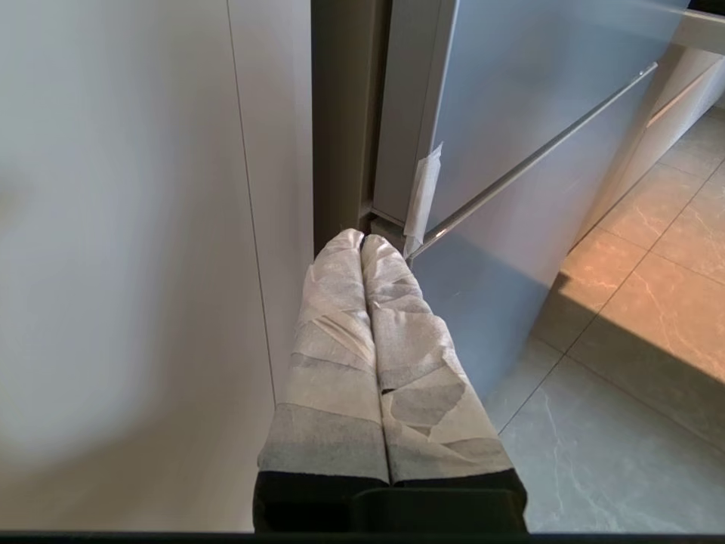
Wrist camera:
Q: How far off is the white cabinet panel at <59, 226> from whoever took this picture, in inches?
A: 9.5
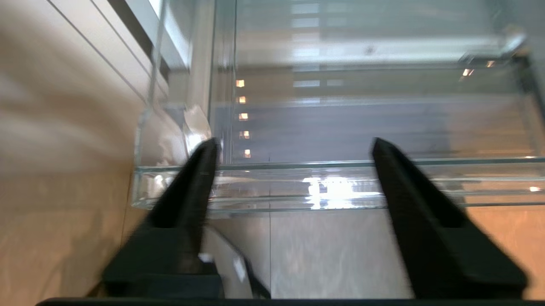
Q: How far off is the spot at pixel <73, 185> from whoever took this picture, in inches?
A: 44.6
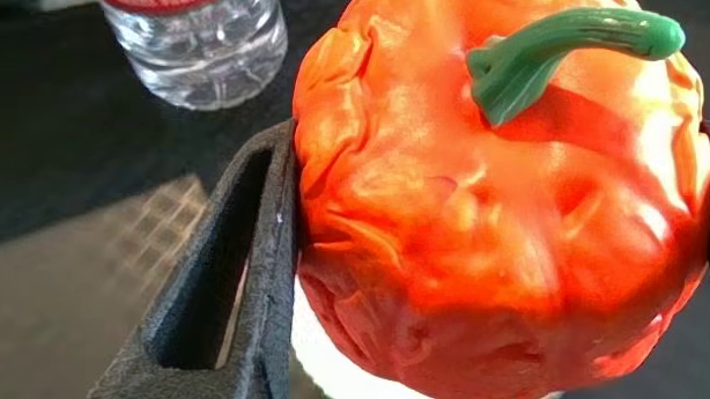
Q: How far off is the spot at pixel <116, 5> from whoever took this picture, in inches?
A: 11.4
